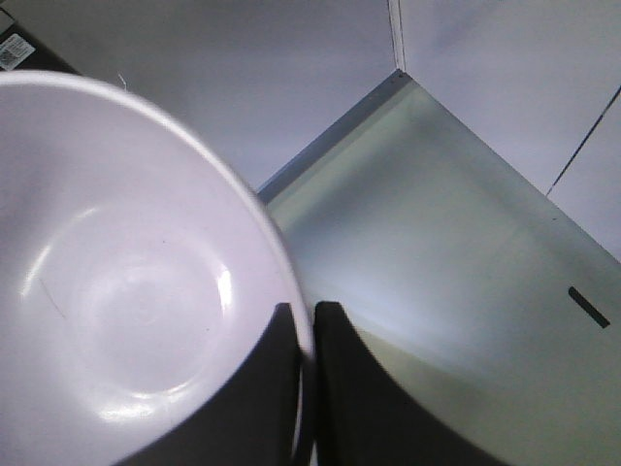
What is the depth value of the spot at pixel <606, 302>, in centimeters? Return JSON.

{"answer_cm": 101.1}

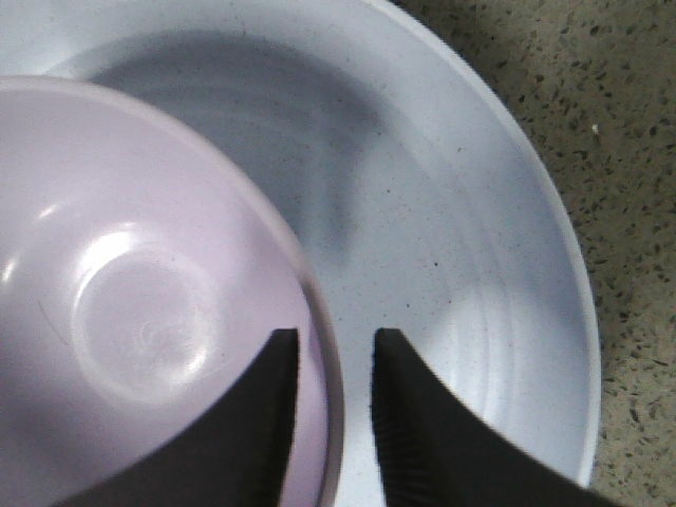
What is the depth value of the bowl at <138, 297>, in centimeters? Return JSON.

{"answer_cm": 16.3}

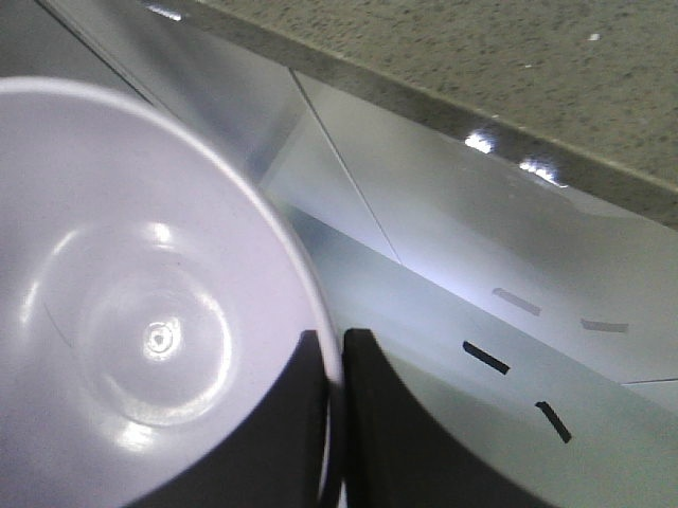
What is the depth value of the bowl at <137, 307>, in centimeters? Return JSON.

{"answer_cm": 15.9}

